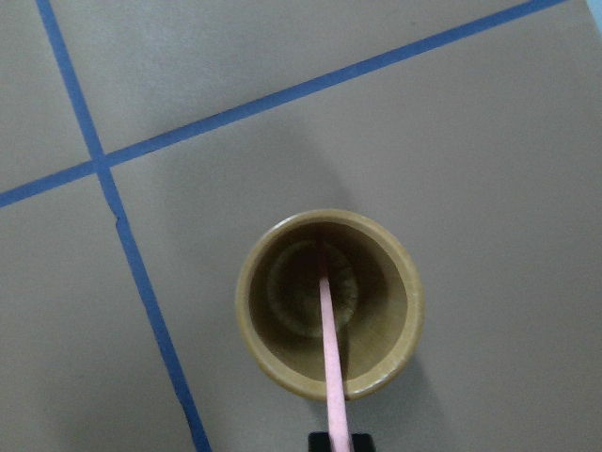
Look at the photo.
Given 10cm, is the spot at pixel <583, 95> nearer the camera than that? True or false?
false
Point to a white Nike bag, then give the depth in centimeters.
The camera can't see the white Nike bag from here.
Where along the depth axis is the chopstick at <329, 358>, counting from the camera? Tell me briefly.
It's about 18.5cm away.
What's the z-distance of the tan cup from the camera? Tell me briefly.
It's about 20.0cm away.
How far is the spot at pixel <13, 168> from me, looking through this camera? Tell me briefly.
That's 30.7cm.
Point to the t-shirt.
No t-shirt in view, so I can't say.
